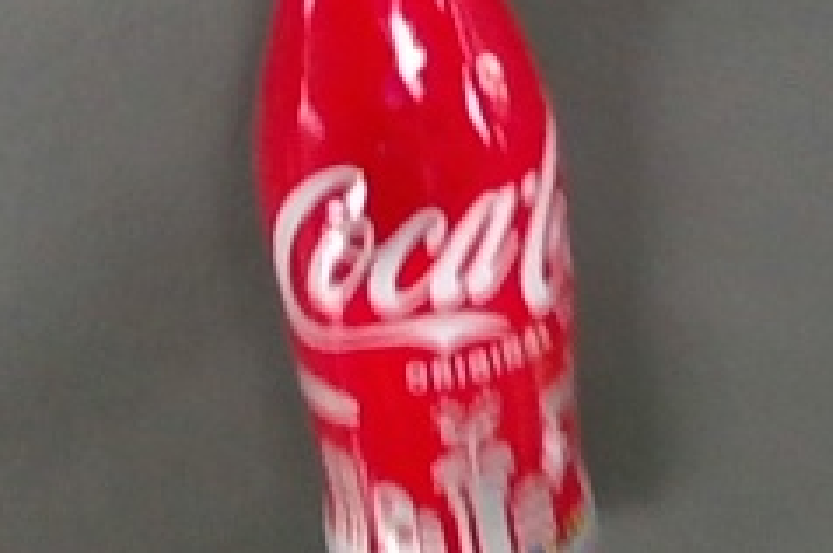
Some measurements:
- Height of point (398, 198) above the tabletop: 57 mm
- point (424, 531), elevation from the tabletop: 57 mm
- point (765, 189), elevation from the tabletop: 0 mm
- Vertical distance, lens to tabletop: 242 mm
